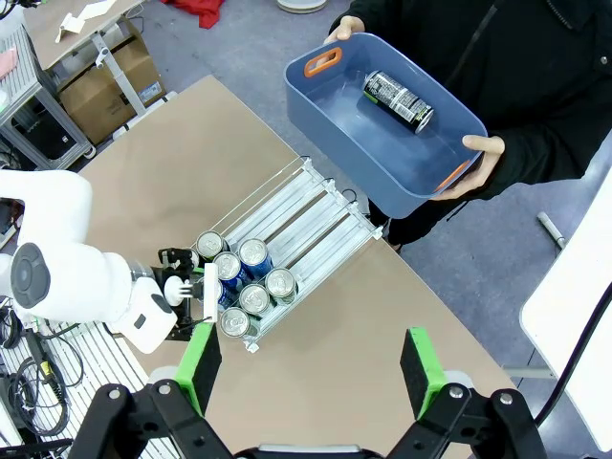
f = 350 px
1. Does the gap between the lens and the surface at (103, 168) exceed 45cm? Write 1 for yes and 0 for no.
1
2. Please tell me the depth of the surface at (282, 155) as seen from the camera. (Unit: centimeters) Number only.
82.3
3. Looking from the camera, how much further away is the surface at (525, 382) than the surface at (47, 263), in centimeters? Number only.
119.5
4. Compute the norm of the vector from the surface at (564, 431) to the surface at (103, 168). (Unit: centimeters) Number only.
249.3
